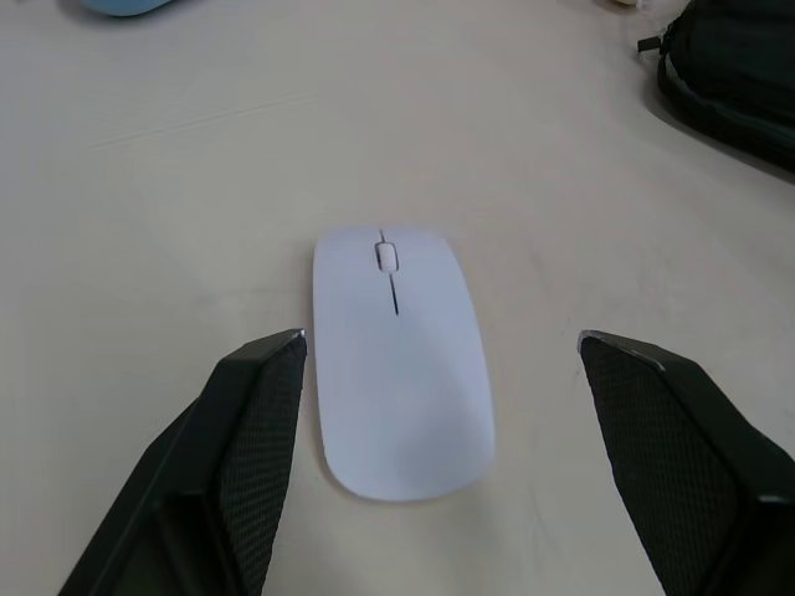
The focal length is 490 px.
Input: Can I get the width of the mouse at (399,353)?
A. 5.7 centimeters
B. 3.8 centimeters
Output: A
